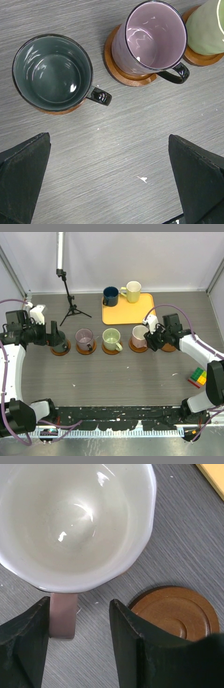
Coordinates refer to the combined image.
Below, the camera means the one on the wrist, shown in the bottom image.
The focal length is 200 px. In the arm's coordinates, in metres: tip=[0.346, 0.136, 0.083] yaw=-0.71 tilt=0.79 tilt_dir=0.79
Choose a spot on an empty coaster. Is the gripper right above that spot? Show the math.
Empty coaster: at (175, 611)
Going straight down, the gripper lands at: (76, 589)
Gap right in the picture ≈ 0.106 m
Gap up in the picture ≈ -0.024 m
Picture right, in the arm's axes = (cos(yaw), sin(yaw)) = (cos(-0.71), sin(-0.71)) = (0.758, -0.652)
Picture up, in the arm's axes = (-sin(yaw), cos(yaw)) = (0.652, 0.758)
Move = gap right × picture right + gap up × picture up = 0.106 × (0.758, -0.652) + (-0.024) × (0.652, 0.758) = (0.065, -0.087) m
Target = tip + move = (0.346, 0.136) + (0.065, -0.087) = (0.411, 0.049) m
Length of the move = √(0.065² + (-0.087)²) = 0.109 m
Lined up (within 0.02 m)? 0.109 ≥ 0.02, so no
